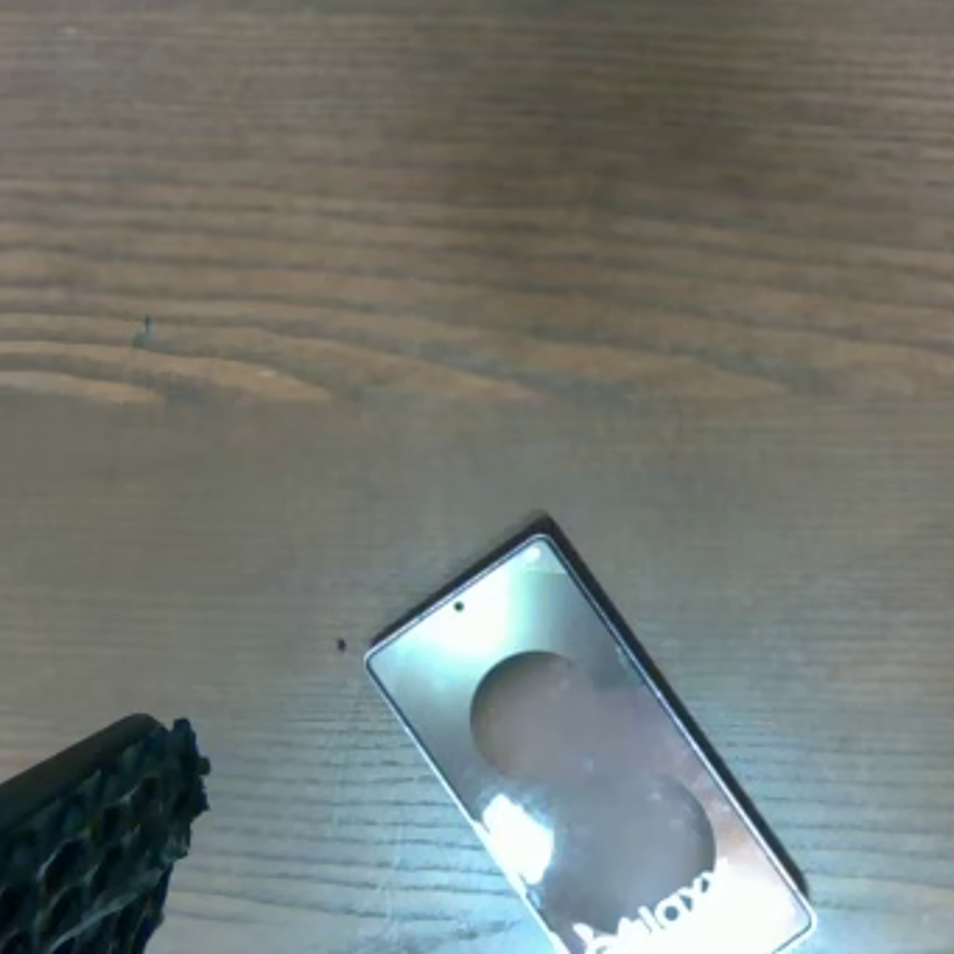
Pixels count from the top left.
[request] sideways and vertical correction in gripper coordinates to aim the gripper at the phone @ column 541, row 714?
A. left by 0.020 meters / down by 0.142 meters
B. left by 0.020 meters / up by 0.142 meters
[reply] A
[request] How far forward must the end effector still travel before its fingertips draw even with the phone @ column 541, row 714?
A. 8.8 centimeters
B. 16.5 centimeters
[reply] B
